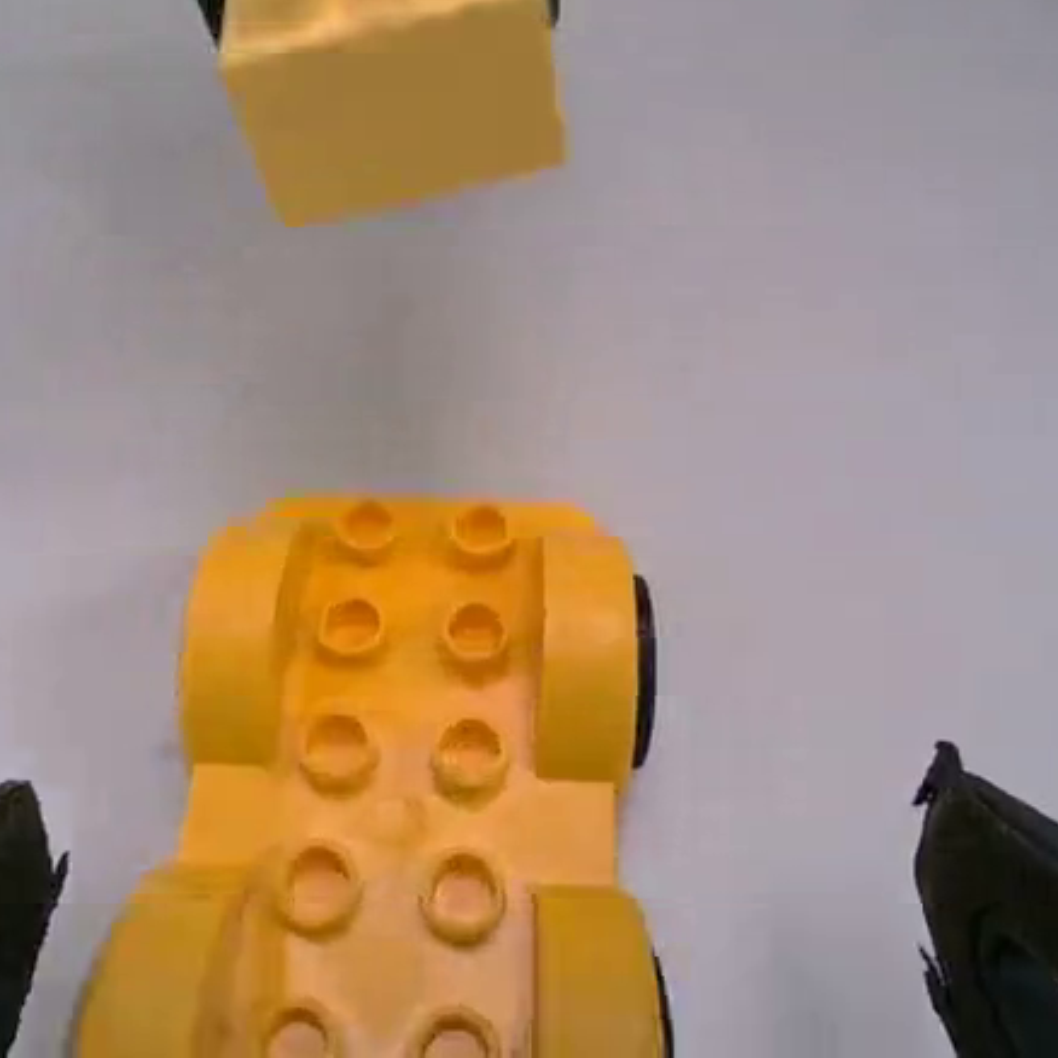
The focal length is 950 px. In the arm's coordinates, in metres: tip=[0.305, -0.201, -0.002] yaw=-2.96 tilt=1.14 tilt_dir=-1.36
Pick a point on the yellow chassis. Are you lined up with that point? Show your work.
Yellow chassis: pixel (397, 803)
Going straight down, the gripper lands at: (492, 874)
Offset right in the image ~ -0.011 m
Offset up in the image ~ 0.007 m
Image right, in the arm's axes = (cos(yaw), sin(yaw)) = (cos(-2.96), sin(-2.96)) = (-0.984, -0.181)
Image up, in the arm's axes = (-sin(yaw), cos(yaw)) = (0.181, -0.984)
Move = offset right * image right + offset up * image up = -0.011 * (-0.984, -0.181) + 0.007 * (0.181, -0.984) = (0.012, -0.005) m
Target = tip + move = (0.305, -0.201) + (0.012, -0.005) = (0.317, -0.206) m
Distance to move = sqrt(0.012**2 + (-0.005)**2) = 0.013 m
Lined up (within 0.02 m)? 0.013 < 0.02, so yes
